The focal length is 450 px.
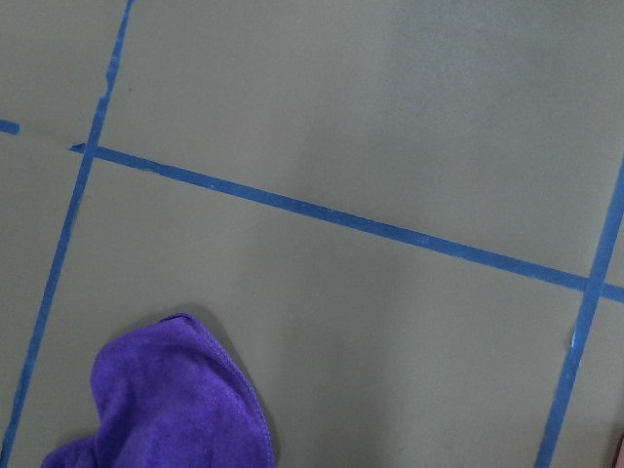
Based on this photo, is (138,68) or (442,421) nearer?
(442,421)

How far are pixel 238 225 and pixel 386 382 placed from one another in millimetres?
163

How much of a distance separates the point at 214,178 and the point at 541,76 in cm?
25.3

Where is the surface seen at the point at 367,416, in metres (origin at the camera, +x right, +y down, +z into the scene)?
(0.040, 0.136, 0.332)

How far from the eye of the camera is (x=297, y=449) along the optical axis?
340 mm

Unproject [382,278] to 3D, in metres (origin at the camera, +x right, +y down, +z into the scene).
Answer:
(0.051, 0.034, 0.333)

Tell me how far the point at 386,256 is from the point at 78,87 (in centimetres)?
29.2

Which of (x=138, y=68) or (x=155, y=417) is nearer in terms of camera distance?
(x=155, y=417)

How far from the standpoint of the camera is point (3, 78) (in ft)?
1.283

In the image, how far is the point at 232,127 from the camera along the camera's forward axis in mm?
356

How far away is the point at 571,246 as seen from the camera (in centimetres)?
31.3

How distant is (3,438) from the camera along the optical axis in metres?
0.380

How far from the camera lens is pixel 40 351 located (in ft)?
1.237

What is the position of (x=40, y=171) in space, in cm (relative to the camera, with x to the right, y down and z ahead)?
(-23.1, -5.2, 38.2)

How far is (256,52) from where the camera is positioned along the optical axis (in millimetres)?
355

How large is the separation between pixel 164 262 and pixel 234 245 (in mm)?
60

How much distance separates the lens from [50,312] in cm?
37.7

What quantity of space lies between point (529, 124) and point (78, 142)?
0.355m

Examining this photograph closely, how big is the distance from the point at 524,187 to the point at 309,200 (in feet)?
0.506

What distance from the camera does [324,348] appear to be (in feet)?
1.112

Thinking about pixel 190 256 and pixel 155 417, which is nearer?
pixel 155 417
